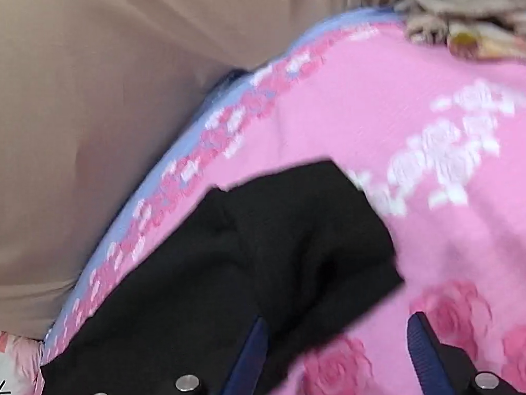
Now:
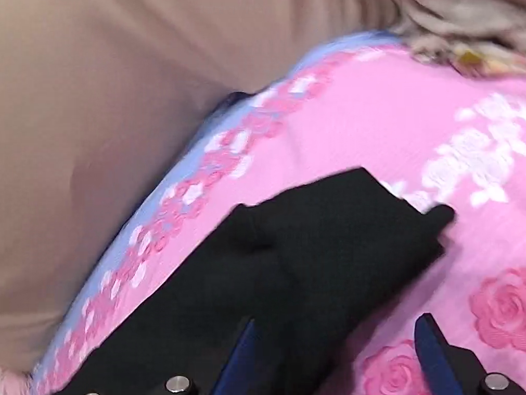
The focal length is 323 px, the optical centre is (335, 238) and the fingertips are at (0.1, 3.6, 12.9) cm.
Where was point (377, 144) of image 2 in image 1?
[353, 132]
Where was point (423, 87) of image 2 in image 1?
[409, 71]
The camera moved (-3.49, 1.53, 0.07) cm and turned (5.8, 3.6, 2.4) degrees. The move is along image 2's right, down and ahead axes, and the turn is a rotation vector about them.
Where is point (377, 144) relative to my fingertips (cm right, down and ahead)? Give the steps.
In image 1: (353, 132)
Lens distortion: small
Corrected for the turn = (353, 132) rotated by (-5.8, -3.6, -2.4) degrees = (329, 167)
Parallax in x = 329 - 377 = -48 px
Pixels from centre = 329 - 335 = -6 px
Depth = (focal length * move right - pixels from centre * move ahead) / parallax = (323 * (-3.49) - (-6) * 0.07) / (-48) = (-1127.27 - (-0.42)) / (-48) = -1126.85 / (-48) = 23.5 cm
Right of the camera ≈ 3.2 cm
Down from the camera ≈ -7.1 cm
Offset = (right, down, depth) - fingertips = (3.2, -7.1, 23.5) - (0.1, 3.6, 12.9) = (3.1, -10.7, 10.6) cm
Would the fingertips close on that exact spot? no
